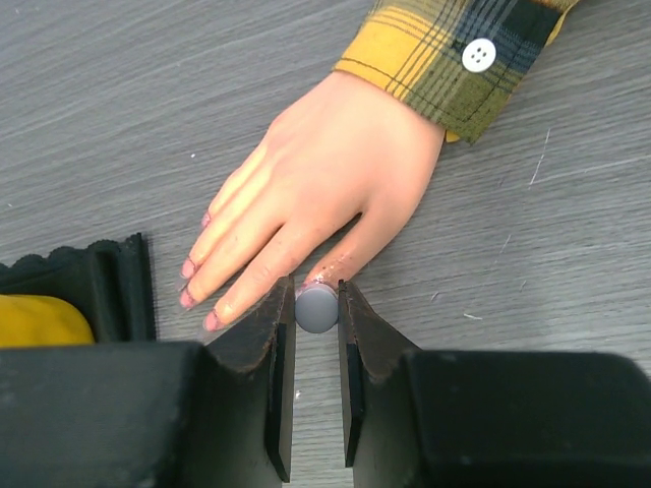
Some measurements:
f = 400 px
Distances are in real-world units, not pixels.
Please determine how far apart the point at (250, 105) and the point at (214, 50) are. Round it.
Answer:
Approximately 5 cm
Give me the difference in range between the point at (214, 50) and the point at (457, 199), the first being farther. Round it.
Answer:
Approximately 6 cm
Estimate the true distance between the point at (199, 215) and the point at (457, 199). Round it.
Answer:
Approximately 14 cm
